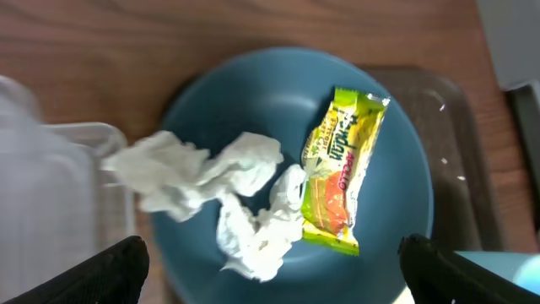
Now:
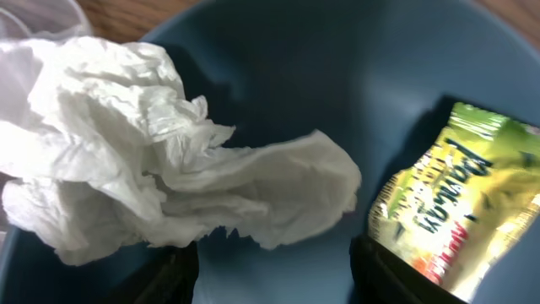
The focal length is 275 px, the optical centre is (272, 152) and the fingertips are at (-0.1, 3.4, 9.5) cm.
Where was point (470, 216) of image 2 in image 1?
[353, 146]
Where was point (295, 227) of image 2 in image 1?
[258, 180]
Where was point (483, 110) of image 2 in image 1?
[347, 90]
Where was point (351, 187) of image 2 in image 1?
[276, 151]
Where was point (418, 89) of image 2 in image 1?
[309, 91]
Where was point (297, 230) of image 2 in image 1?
[260, 181]
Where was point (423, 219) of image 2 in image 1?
[332, 153]
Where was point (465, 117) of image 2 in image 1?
[340, 95]
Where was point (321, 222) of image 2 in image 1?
[269, 173]
